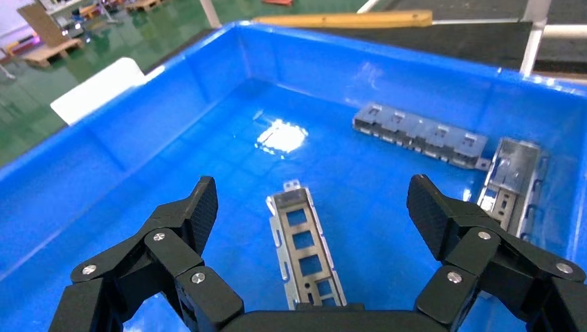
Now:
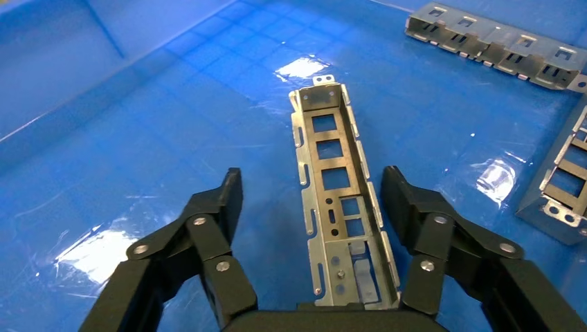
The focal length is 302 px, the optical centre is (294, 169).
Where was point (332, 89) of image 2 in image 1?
[299, 192]
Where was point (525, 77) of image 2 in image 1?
[445, 159]
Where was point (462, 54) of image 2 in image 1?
[398, 143]
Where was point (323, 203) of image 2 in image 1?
[303, 287]
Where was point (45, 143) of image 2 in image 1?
[63, 257]
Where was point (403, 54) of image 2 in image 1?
[353, 146]
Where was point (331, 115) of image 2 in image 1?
[301, 210]
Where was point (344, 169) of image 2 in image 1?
[316, 256]
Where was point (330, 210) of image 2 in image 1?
[309, 293]
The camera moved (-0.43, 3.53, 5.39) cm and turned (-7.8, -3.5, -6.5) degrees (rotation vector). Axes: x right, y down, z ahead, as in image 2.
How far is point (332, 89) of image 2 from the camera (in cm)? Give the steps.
Match in image 1: (299, 192)
Lens distortion: small
With the camera's turn undone = (299, 192) rotated by (7.8, 3.5, 6.5) degrees = (317, 152)
Parallax in y = 152 - 89 = 63 px
Pixels from centre = 152 - 169 = -17 px
Depth = (focal length × move down - pixels from centre × move ahead) / parallax = (302 × 3.53 - (-17) × 5.39) / 63 = (1066.06 - (-91.63)) / 63 = 1157.69 / 63 = 18.4 cm
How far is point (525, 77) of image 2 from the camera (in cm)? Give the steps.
Match in image 1: (445, 159)
Lens distortion: small
With the camera's turn undone = (445, 159) rotated by (7.8, 3.5, 6.5) degrees = (473, 136)
Parallax in y = 136 - 77 = 59 px
Pixels from centre = 136 - 169 = -33 px
Depth = (focal length × move down - pixels from centre × move ahead) / parallax = (302 × 3.53 - (-33) × 5.39) / 59 = (1066.06 - (-177.87)) / 59 = 1243.93 / 59 = 21.1 cm
